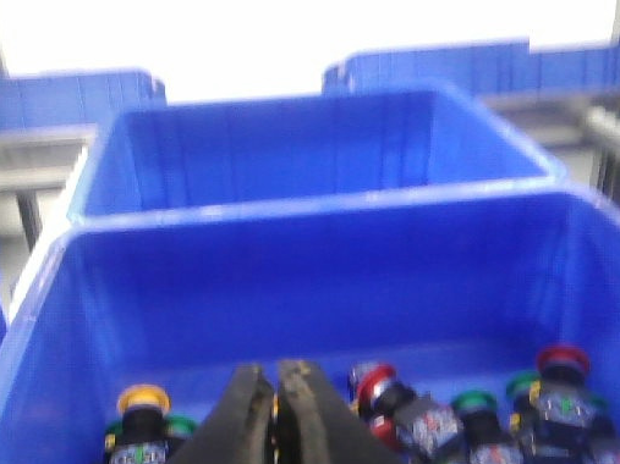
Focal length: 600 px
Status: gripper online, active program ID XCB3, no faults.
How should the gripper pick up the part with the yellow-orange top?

Close the fingers gently around its dark body and lift it straight up, avoiding the parts beside it.

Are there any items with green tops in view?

Yes, several.

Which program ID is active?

XCB3

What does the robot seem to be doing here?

It seems to be reaching into a blue bin to pick out one of the small parts with coloured tops.

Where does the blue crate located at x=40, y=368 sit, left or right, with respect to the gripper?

Left.

